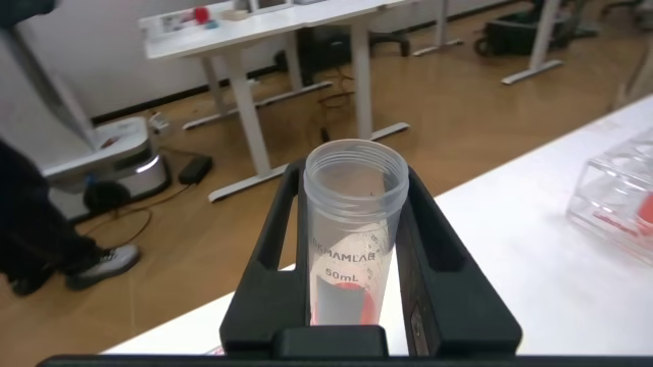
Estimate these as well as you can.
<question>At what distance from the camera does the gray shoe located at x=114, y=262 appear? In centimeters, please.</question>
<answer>around 129.9 centimetres</answer>
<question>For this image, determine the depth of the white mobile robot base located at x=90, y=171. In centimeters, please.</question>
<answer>around 154.7 centimetres</answer>
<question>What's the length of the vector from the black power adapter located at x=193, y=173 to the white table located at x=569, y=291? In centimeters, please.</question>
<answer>around 172.3 centimetres</answer>
